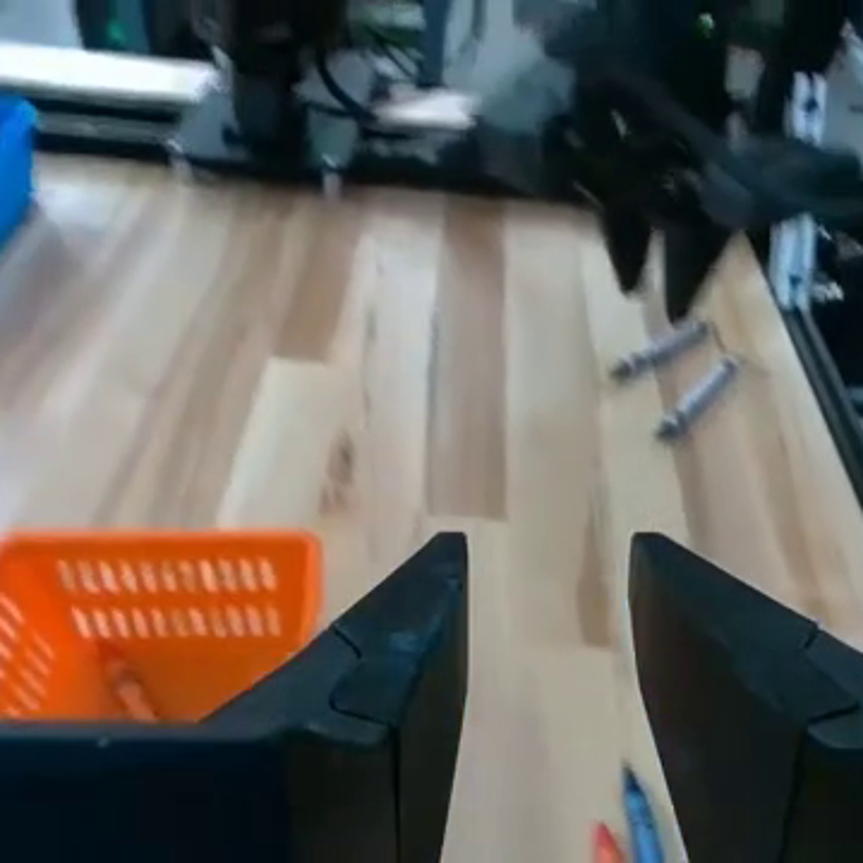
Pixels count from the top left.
Using the gripper's own axes, the move from the fingertips to the orange basket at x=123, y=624 is 14.9 cm left, 11.1 cm down and 15.5 cm forward.
Using the gripper's own axes, the move from the fingertips to the blue crayon is 4.3 cm right, 16.4 cm down and 12.2 cm forward.
